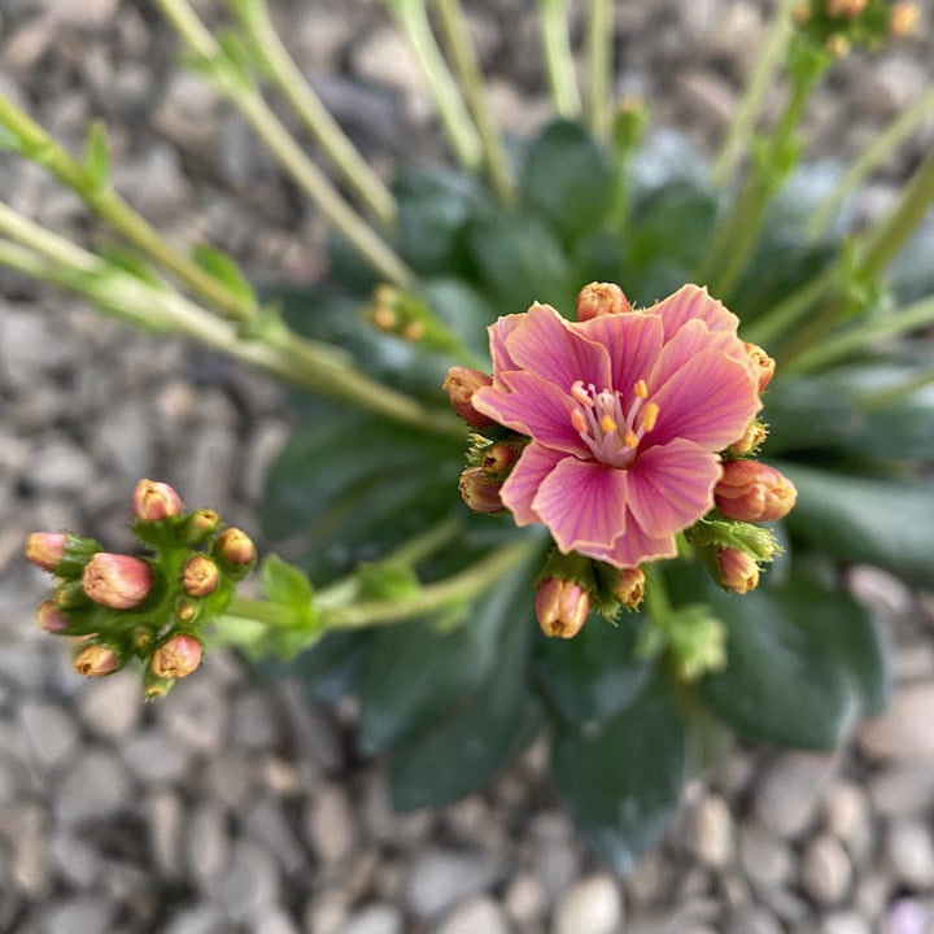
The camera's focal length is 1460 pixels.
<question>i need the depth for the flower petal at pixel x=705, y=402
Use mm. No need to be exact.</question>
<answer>141</answer>
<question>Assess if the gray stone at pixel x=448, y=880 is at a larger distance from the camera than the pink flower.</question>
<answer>Yes.</answer>
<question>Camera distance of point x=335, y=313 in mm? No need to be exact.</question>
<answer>260</answer>
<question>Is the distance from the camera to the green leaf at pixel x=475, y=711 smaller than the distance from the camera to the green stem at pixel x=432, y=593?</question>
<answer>No.</answer>
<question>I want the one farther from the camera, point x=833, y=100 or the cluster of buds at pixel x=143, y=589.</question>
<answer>point x=833, y=100</answer>
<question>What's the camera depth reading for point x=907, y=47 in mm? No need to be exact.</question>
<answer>341</answer>
